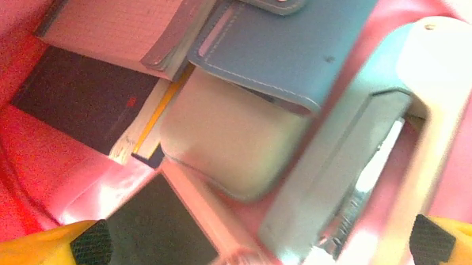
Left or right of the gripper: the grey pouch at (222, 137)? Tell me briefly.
Left, no doubt.
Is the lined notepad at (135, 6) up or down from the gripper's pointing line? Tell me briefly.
It's up in the gripper's frame.
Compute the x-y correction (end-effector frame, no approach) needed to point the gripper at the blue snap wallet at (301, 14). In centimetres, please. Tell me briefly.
That's 2.2 centimetres to the right and 5.0 centimetres up.
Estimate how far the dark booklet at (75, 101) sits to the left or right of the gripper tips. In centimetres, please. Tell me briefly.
Estimate: 12.7 centimetres to the left.
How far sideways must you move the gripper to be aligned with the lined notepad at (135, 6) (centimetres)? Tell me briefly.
About 8.5 centimetres to the left.
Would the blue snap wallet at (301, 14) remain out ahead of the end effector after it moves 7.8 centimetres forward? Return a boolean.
True
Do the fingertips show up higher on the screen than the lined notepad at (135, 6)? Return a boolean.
False.
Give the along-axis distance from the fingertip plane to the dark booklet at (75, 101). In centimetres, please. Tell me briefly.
13.2 centimetres along the approach axis.
